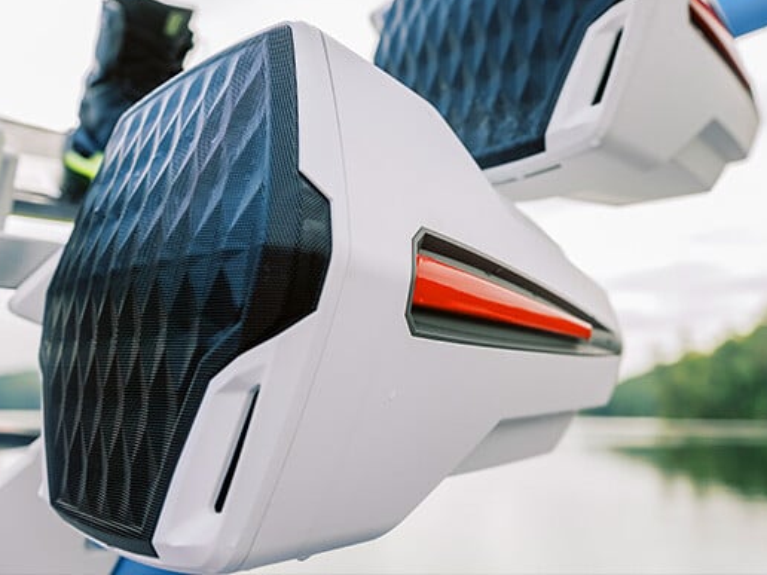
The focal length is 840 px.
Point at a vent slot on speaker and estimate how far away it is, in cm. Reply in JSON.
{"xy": [237, 453], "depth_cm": 39.9}
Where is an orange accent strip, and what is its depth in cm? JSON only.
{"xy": [488, 300], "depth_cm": 50.6}
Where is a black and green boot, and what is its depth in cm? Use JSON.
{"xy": [122, 75], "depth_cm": 100.2}
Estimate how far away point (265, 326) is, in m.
0.396
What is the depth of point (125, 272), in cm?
47.1
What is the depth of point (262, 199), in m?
0.410
